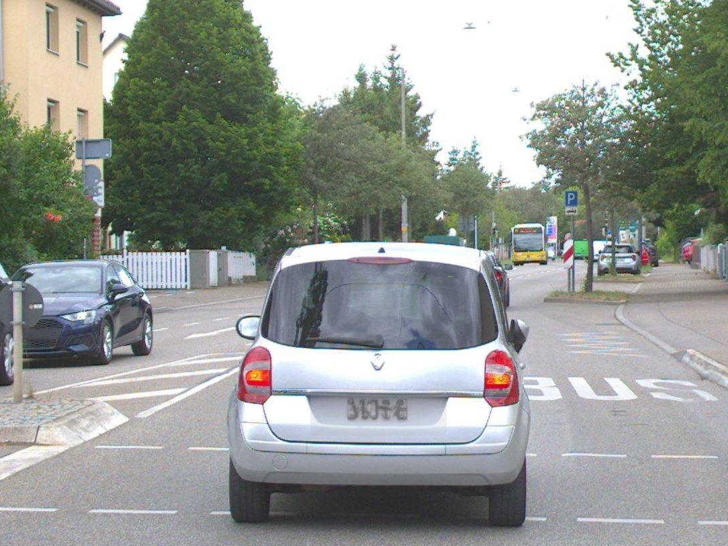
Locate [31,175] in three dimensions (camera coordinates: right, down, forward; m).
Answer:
(-7.51, -2.19, 52.36)

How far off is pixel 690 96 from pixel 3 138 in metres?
17.7

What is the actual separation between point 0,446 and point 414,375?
21.2ft

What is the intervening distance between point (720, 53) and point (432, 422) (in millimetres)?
51347

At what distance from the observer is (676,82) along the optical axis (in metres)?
58.1

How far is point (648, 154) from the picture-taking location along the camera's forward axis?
61114 millimetres

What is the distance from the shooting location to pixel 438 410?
1192cm

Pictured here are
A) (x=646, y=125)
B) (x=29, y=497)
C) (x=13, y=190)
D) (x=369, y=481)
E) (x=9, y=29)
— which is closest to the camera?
(x=369, y=481)

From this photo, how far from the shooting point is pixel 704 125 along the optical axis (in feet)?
195

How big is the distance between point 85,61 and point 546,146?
1624cm

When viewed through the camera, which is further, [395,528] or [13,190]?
[13,190]

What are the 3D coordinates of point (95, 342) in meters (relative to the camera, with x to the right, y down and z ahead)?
(-3.57, 0.92, 30.76)

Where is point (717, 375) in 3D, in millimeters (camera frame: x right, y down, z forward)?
(4392, 1266, 28449)

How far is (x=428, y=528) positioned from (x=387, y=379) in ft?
5.01

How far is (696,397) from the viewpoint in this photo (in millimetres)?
24176

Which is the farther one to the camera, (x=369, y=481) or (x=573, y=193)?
(x=573, y=193)

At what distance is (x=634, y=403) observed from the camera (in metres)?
23.1

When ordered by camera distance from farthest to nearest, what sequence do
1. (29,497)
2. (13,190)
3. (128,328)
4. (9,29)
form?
(9,29) > (13,190) > (128,328) > (29,497)

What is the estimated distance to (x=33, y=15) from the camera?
6595 cm

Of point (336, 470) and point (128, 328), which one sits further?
point (128, 328)

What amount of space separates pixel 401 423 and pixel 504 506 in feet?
2.97

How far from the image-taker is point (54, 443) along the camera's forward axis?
17569 mm

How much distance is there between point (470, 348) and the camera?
12036mm
